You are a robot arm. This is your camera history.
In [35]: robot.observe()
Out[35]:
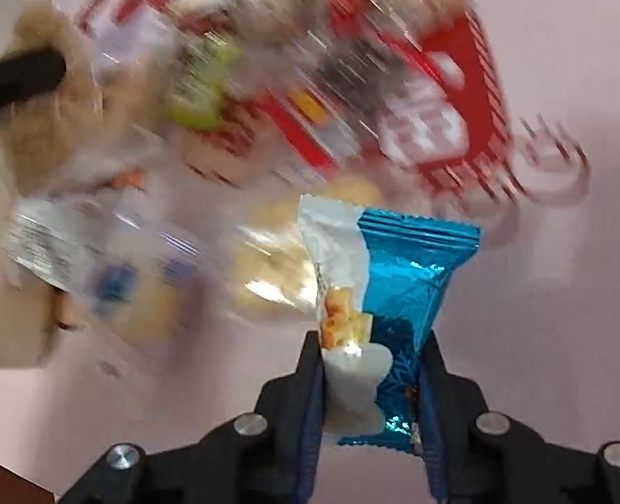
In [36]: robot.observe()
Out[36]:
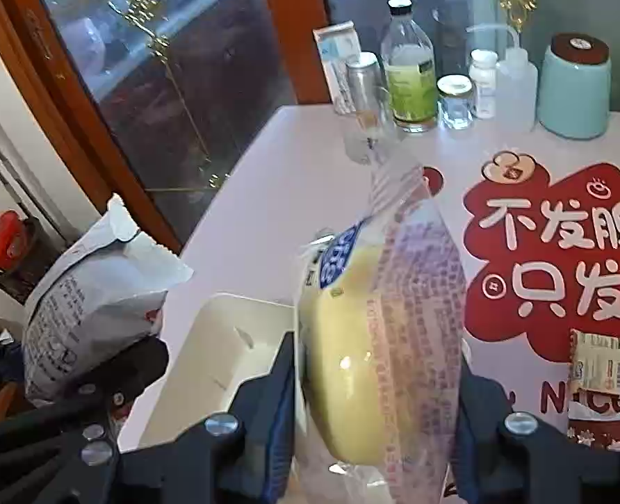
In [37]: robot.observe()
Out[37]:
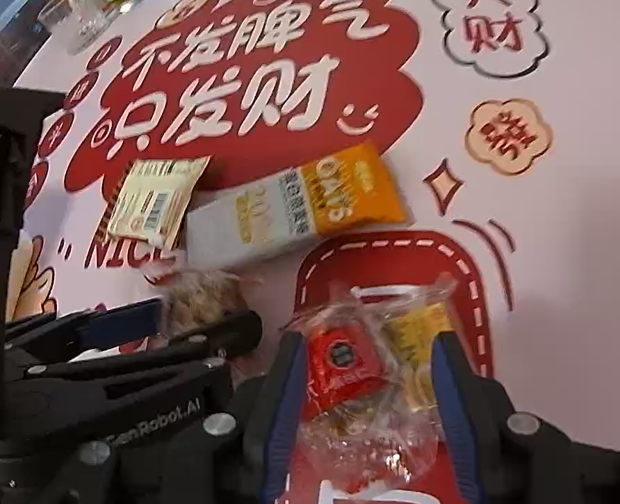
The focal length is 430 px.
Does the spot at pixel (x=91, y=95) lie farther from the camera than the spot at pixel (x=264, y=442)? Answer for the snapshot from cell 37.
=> Yes
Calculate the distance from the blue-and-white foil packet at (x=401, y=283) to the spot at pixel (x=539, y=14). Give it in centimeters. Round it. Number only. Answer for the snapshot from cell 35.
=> 21
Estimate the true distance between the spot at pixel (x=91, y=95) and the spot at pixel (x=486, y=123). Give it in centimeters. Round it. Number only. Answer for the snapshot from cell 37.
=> 41
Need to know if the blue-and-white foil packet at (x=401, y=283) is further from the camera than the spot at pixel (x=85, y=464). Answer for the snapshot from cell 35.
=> No
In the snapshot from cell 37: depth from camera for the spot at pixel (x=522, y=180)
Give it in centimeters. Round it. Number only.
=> 20
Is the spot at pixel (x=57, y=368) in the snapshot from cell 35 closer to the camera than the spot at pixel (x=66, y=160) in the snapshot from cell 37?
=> Yes
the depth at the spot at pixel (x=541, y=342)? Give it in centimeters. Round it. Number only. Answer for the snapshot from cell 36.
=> 36
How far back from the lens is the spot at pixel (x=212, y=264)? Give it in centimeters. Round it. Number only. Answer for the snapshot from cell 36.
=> 54
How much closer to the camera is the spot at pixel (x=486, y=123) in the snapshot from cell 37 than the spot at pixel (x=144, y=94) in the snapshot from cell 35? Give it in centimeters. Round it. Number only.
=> 4
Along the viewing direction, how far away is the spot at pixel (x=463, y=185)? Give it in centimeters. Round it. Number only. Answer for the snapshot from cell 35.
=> 19
